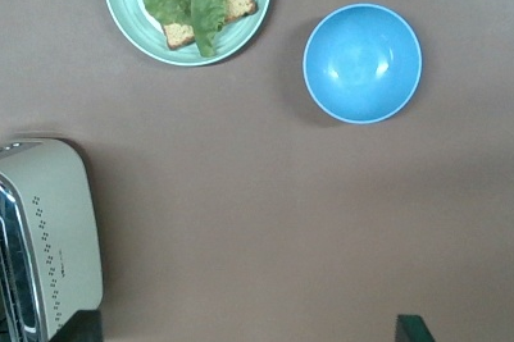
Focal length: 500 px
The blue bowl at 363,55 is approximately 5.2 inches in width.
